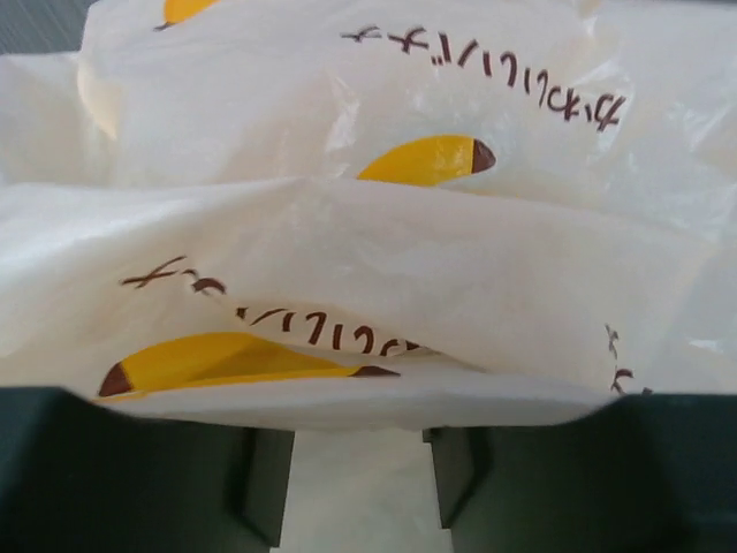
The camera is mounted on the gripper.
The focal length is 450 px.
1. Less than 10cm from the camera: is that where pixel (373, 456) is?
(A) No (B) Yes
A
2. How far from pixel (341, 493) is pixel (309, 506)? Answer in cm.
2.0cm
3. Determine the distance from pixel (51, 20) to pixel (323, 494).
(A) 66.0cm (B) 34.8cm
B
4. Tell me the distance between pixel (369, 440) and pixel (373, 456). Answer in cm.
1.0cm
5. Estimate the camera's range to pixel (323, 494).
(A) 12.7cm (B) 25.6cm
B
